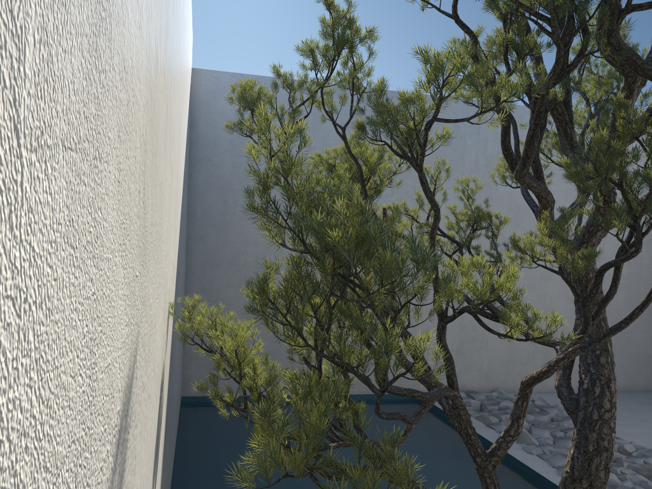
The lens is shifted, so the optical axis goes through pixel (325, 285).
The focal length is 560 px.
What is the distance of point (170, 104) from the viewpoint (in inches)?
73.1

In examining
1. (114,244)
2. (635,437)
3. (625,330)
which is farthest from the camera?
(625,330)

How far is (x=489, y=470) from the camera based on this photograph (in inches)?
84.9

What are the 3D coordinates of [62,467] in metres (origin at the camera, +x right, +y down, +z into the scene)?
(-0.22, 0.15, 0.47)

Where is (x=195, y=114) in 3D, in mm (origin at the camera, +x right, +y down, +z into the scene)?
(-1083, -1423, 4686)

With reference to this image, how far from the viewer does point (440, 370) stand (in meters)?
1.17

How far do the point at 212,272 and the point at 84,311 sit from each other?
14.2ft

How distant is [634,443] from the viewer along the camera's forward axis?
396 cm

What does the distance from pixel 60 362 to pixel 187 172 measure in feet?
13.6

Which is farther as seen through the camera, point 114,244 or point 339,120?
point 339,120

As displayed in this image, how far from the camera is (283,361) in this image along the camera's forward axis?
498 cm

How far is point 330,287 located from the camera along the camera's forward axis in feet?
3.61

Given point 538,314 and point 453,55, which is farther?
point 538,314

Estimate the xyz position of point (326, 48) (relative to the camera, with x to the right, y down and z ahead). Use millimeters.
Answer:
(1, -818, 1946)

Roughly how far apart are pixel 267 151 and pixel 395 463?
0.68 metres

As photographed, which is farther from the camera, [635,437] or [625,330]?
[625,330]

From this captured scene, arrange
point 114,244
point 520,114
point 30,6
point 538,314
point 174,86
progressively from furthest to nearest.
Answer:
point 520,114, point 174,86, point 538,314, point 114,244, point 30,6

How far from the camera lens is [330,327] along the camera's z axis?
1.11 m

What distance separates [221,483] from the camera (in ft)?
10.4

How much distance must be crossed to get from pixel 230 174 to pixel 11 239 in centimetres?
459

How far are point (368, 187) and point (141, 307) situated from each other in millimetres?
1193

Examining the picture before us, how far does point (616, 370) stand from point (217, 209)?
14.0 ft

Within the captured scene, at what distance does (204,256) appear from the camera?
4.77 meters
